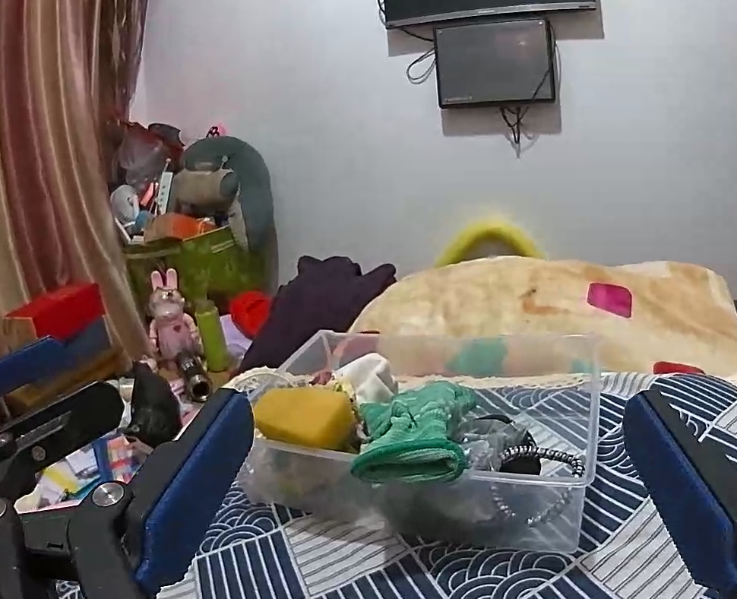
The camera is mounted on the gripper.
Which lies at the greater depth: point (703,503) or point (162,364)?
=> Point (162,364)
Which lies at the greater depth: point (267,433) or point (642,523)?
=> Point (267,433)
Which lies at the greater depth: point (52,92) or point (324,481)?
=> Point (52,92)
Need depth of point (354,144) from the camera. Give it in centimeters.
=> 173.9 cm
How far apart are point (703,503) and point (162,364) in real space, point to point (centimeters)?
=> 130.9 cm
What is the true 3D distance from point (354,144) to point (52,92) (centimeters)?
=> 131.8 cm
